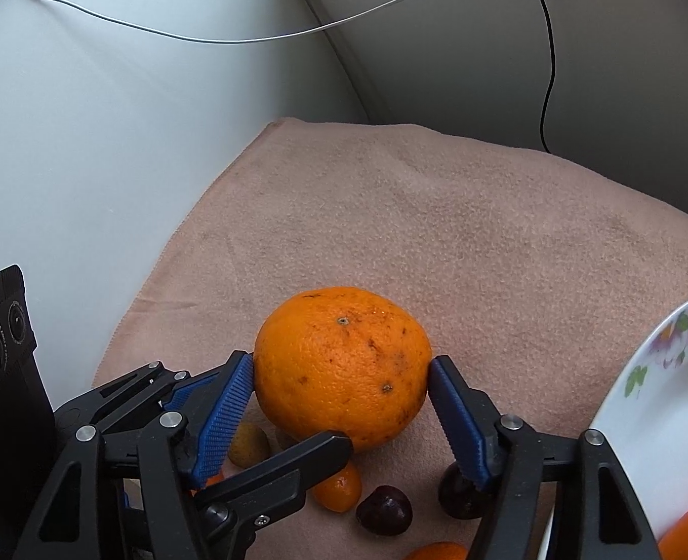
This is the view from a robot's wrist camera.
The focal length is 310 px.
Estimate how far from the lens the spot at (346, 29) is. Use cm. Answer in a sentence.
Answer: The spot at (346, 29) sits about 29.0 centimeters away.
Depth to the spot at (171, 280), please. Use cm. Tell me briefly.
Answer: Estimated at 25.7 centimeters.
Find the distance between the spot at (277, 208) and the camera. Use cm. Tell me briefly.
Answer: Approximately 23.7 centimeters.
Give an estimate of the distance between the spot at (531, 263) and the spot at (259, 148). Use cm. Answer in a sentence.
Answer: That's roughly 26.8 centimeters.
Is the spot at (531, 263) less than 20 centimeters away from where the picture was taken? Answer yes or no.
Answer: yes
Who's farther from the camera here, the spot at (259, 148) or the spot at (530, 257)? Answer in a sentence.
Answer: The spot at (259, 148) is the more distant one.
